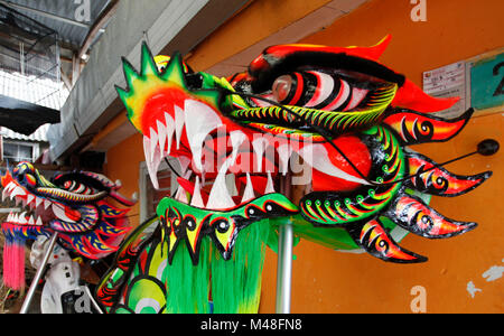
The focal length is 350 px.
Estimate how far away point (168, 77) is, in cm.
71.5
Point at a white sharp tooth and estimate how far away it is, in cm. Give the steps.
Position in the image: (198, 127)
Endpoints: (198, 169), (199, 102)
Span in pixels = sqrt((199 - 198)^2 + (169 - 102)^2) = 67 px
Real span ≈ 14.1 cm
Distance = focal length * real span / span in pixels = 350 * 14.1 / 67 = 73.7 cm
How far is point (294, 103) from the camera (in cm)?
71.9
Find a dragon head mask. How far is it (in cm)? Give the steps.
Position in the image: (297, 141)
Endpoints: (146, 161), (488, 171)
Span in pixels = sqrt((488 - 146)^2 + (171 - 161)^2) = 342 px
Real span ≈ 75.5 cm
Distance = focal length * real span / span in pixels = 350 * 75.5 / 342 = 77.3 cm
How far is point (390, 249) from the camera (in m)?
0.777
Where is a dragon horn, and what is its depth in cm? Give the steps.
Position in the image: (381, 243)
Endpoints: (348, 225), (423, 261)
Span in pixels = sqrt((423 - 348)^2 + (261 - 225)^2) = 83 px
Real span ≈ 18.4 cm
Distance = focal length * real span / span in pixels = 350 * 18.4 / 83 = 77.6 cm
